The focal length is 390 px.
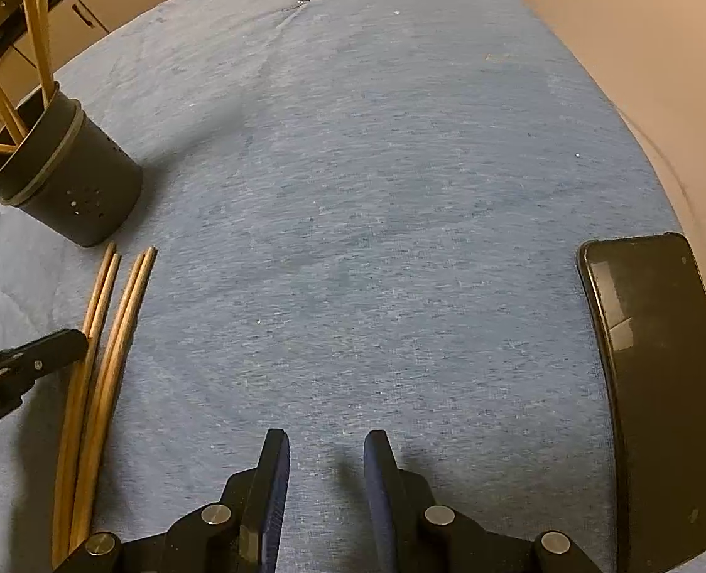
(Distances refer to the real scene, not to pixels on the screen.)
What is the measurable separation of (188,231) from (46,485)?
19.6 centimetres

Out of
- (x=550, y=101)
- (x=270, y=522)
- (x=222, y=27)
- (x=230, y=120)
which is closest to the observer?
(x=270, y=522)

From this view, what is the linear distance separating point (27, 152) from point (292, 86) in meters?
0.18

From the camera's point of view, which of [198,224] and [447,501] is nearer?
[447,501]

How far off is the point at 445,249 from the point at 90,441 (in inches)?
8.63

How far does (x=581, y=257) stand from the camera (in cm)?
15.9

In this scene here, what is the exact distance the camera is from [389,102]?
0.22 m

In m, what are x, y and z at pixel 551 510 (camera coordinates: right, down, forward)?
(0.087, 0.090, 0.126)

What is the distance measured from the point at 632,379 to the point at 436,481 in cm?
9.8

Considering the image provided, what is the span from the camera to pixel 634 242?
0.504 feet

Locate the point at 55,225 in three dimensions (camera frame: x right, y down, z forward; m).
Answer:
(-0.198, -0.050, 0.203)

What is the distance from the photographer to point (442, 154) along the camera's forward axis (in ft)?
0.66

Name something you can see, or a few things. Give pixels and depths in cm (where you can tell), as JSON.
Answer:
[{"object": "holder", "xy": [80, 196], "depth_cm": 19.2}, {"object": "black phone", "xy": [657, 397]}, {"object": "chopsticks", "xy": [112, 346], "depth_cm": 19.1}]

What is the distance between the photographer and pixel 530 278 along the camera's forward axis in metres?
0.17

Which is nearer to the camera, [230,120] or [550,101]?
[550,101]

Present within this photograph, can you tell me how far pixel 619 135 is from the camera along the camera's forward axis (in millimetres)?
188

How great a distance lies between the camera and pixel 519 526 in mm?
127

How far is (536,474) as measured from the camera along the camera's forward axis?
13.4 centimetres
